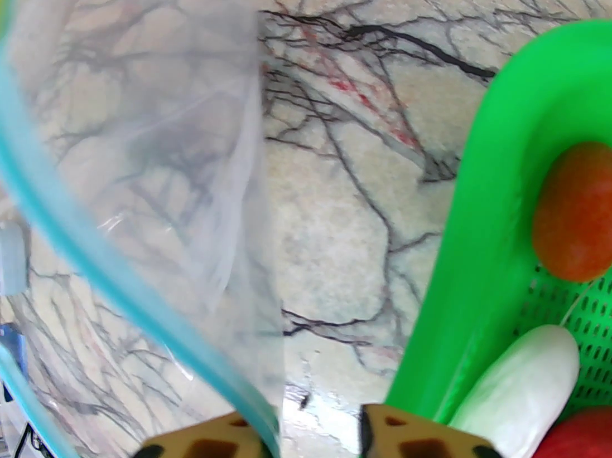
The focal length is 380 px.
Operator: Suppose a camera move to centre the red tomato seen at <585, 209> is too large. Which side of centre will the red tomato seen at <585, 209> end up on, left or right?
Robot: left
Operator: Should the camera pan left to bring the red tomato seen at <585, 209> to the centre of the shot?
Robot: no
